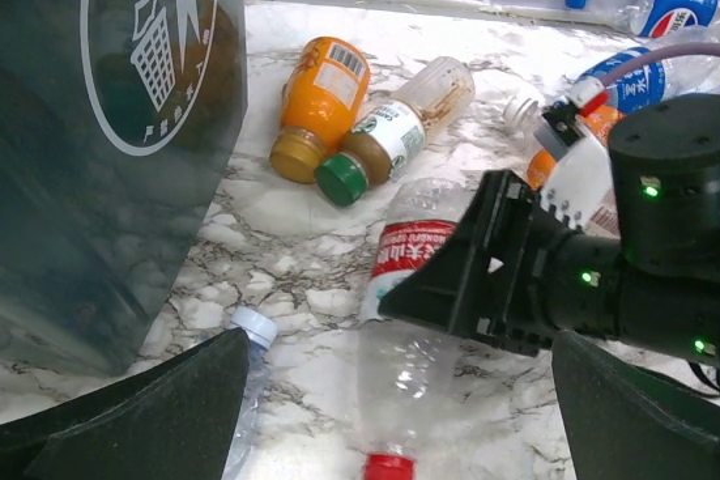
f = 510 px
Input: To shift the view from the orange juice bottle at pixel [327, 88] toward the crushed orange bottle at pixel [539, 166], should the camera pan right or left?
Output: right
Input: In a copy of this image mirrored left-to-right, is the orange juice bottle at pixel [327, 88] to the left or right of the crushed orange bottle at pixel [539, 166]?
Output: right
